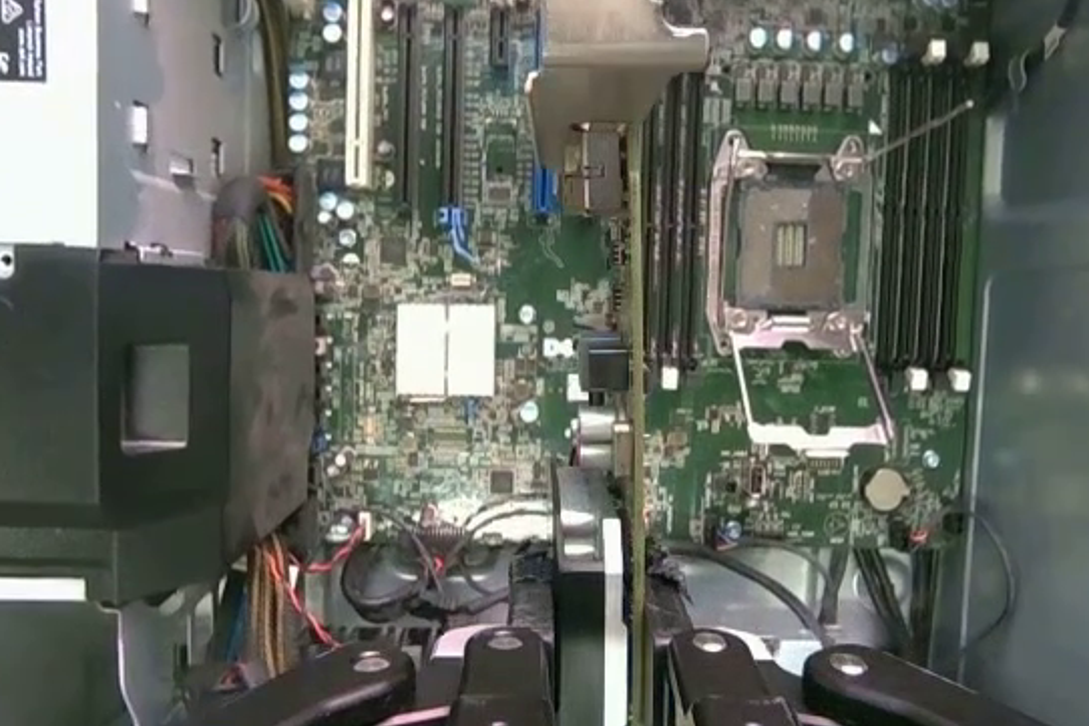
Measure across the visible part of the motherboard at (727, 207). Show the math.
Physical size ~ 30.4 cm
Endpoints: (315, 199), (974, 213)
Size in pixels = sqrt((974 - 315)**2 + (213 - 199)**2) = 659 px
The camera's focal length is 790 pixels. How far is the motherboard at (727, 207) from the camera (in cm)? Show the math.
Distance = focal length * physical size / size in pixels = 790 * 30.4 / 659 = 36.4 cm
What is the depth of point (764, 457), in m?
0.38
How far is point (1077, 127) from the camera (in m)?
0.31
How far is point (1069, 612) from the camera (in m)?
0.30
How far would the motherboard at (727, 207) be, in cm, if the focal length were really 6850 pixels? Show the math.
Distance = focal length * physical size / size in pixels = 6850 * 30.4 / 659 = 316.0 cm
